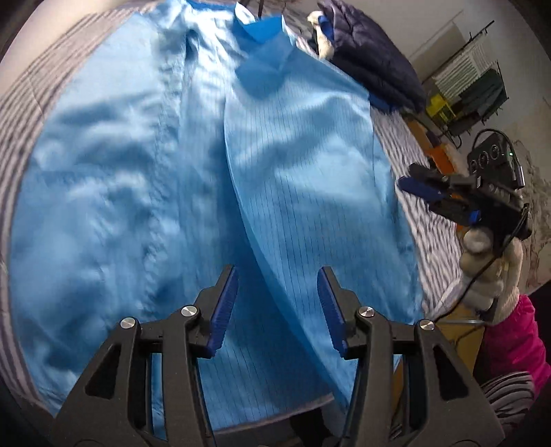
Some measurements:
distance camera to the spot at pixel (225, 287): 9.8 centimeters
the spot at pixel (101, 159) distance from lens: 12.5 centimeters
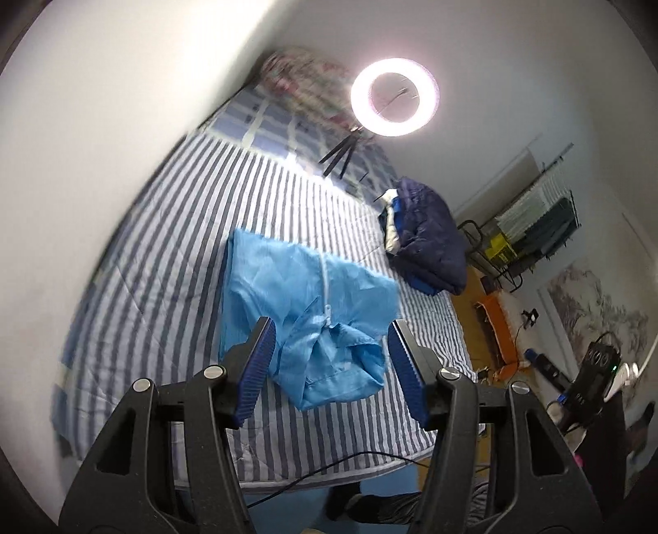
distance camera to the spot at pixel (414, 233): 66.9 centimeters
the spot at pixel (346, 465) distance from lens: 30.3 centimeters
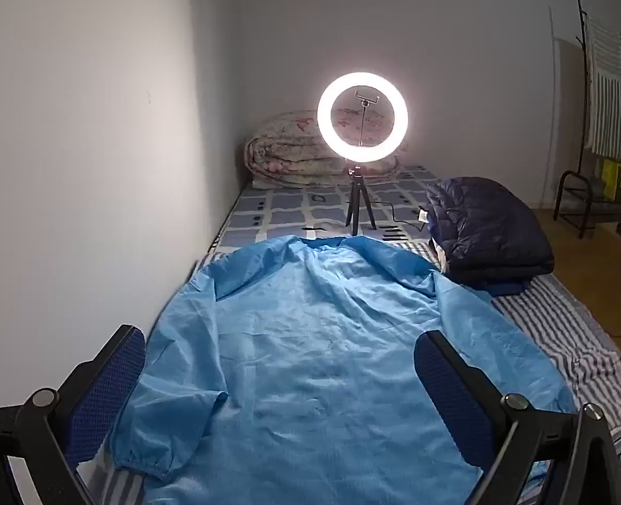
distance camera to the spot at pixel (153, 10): 49.5 centimeters
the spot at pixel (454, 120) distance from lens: 176.6 centimeters
